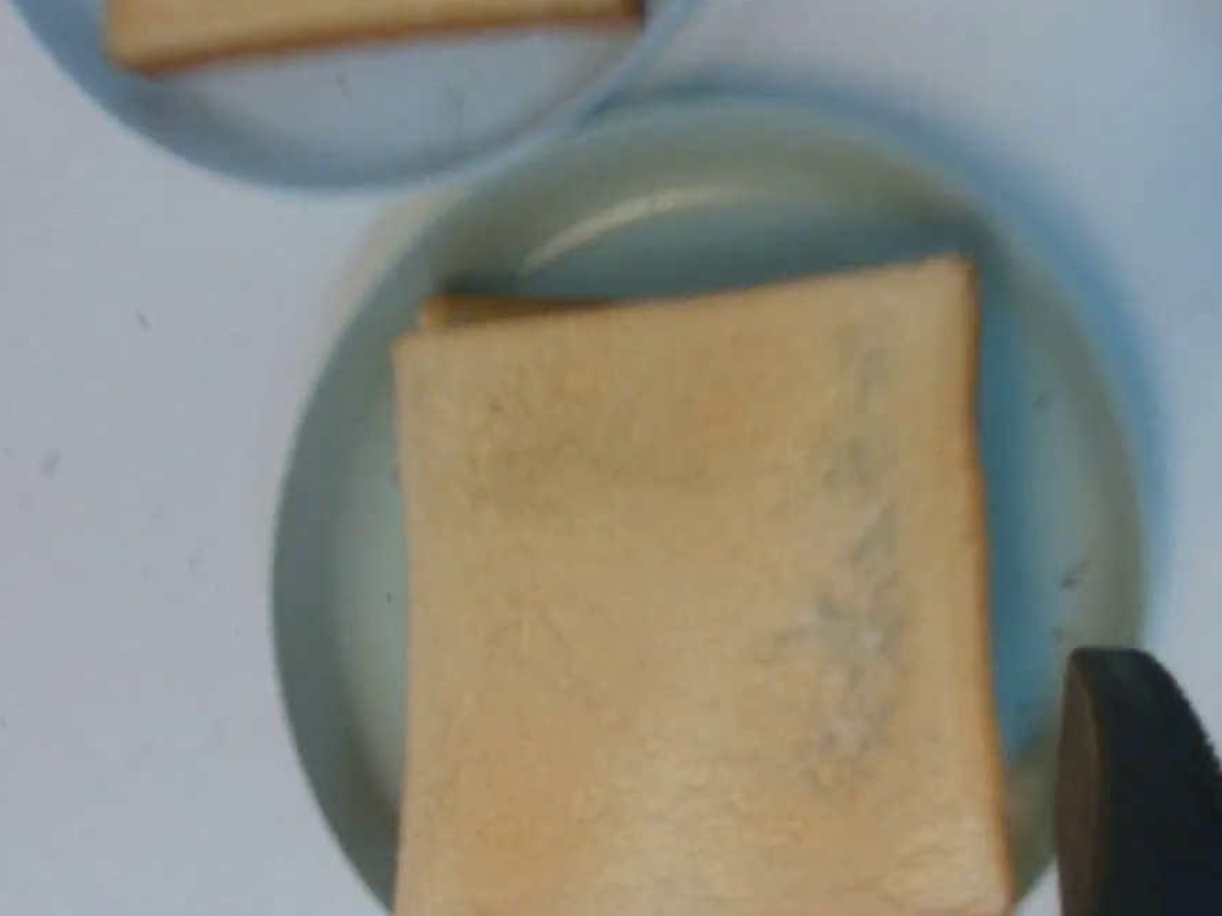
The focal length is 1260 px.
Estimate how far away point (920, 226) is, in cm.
29.6
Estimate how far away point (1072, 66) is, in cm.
29.2
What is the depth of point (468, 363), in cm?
27.1
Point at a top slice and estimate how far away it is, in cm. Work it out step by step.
Pixel: (691, 583)
Opposite edges: (408, 584), (988, 584)
Size in pixels = 988 - 408 = 580 px
Real size ~ 12.1 cm
Depth = focal length * real size / size in pixels = 1260 * 12.1 / 580 = 26.3 cm
